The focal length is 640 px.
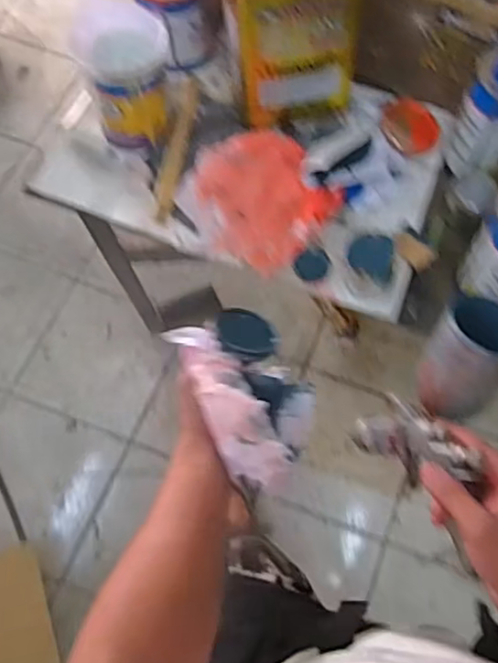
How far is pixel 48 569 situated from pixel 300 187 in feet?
3.173

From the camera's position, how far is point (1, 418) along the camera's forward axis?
152.1 centimetres

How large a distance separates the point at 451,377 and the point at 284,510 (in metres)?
0.945

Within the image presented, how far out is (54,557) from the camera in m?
1.401

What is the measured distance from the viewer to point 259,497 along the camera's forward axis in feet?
4.623

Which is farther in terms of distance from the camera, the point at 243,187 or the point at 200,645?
the point at 243,187

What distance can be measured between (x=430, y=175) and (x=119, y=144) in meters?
0.440

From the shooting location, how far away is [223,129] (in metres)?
0.908

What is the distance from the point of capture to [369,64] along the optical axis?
2.966 feet

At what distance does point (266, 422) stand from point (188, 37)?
595mm

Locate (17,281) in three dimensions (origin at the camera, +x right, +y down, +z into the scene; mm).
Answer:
(-529, -129, 1594)

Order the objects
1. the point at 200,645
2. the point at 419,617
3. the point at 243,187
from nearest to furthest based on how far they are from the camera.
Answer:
the point at 200,645 < the point at 243,187 < the point at 419,617

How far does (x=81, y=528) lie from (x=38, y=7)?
4.941 feet

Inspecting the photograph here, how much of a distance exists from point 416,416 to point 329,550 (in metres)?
0.957

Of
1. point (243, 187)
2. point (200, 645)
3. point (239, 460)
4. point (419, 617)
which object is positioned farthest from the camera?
point (419, 617)

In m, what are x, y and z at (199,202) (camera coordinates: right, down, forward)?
(-0.063, -0.178, 0.871)

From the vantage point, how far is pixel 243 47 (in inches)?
30.80

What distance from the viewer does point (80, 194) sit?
91.5 cm

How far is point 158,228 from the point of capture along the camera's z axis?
870 millimetres

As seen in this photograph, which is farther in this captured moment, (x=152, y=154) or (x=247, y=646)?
(x=152, y=154)

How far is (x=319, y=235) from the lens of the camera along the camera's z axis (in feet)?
2.829

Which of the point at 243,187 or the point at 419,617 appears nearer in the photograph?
the point at 243,187

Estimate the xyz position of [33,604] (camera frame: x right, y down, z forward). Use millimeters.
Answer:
(-346, 446, 1176)
